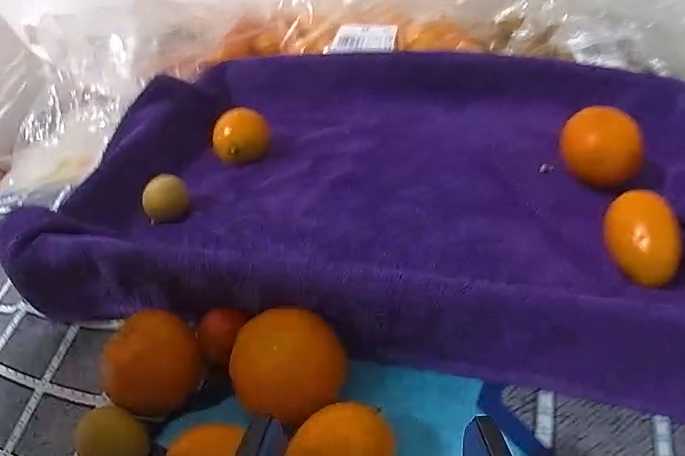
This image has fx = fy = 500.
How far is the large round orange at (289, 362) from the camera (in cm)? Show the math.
Real size ≈ 3.8 cm
Opposite edges: (237, 397), (335, 333)
Size in the image = √((335 - 237)² + (397 - 333)²) = 117 px
Depth = focal length × real size / size in the image = 500 × 3.8 / 117 = 16.2 cm
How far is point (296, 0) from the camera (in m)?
0.358
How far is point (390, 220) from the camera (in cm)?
22.2
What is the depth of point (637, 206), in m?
0.171
